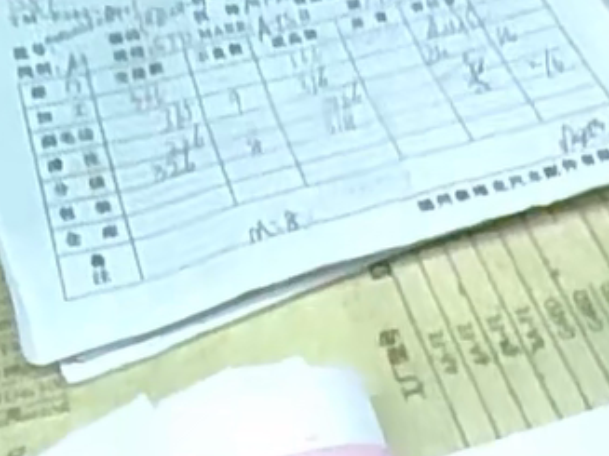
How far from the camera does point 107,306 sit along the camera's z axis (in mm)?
227

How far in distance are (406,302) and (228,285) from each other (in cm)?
3.7

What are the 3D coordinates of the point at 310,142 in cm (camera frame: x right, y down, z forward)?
(0.1, -1.9, 24.9)

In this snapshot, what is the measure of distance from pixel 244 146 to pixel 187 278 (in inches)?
1.43

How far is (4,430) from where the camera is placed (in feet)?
0.724

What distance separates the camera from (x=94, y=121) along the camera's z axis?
10.02 inches

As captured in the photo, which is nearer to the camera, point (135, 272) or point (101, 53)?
point (135, 272)

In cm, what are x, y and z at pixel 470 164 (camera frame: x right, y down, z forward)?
(3.5, -1.3, 24.0)

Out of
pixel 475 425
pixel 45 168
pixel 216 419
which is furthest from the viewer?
pixel 45 168

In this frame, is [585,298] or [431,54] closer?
[585,298]

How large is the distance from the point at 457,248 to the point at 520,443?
0.048m

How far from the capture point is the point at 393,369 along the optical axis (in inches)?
8.81

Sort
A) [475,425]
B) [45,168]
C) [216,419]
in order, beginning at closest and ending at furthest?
[216,419] → [475,425] → [45,168]

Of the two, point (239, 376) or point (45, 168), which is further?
point (45, 168)

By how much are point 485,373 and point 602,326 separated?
2.7 cm

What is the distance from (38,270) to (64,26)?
0.219 ft

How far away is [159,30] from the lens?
268 mm

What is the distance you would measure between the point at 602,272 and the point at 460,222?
3.2 centimetres

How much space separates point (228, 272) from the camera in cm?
22.9

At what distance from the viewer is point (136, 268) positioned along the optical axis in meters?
0.232

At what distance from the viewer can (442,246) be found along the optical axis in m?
0.240

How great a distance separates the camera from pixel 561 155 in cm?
23.9

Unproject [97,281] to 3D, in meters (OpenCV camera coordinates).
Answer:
(-0.042, 0.011, 0.230)
